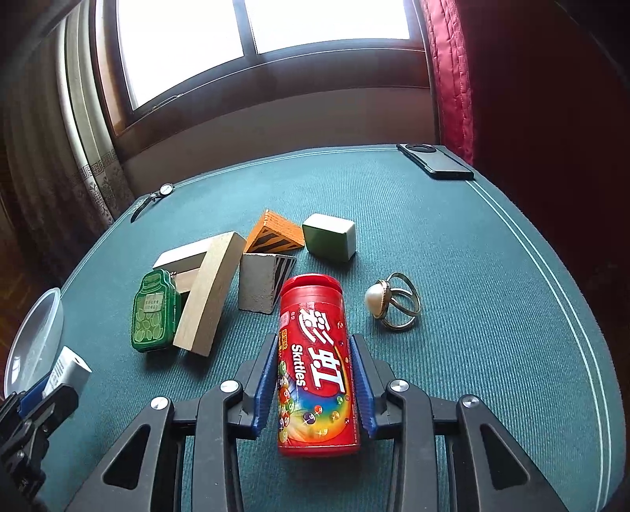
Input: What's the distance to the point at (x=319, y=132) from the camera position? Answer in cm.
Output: 56 cm from the camera.
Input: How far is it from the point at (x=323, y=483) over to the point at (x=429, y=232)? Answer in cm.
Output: Estimated: 22 cm.
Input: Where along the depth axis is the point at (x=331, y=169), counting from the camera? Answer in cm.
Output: Around 35 cm.
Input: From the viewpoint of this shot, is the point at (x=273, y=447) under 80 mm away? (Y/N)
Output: N.
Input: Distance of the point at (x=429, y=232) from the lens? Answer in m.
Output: Close to 0.21 m.
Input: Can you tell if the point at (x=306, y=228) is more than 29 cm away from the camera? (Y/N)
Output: N.
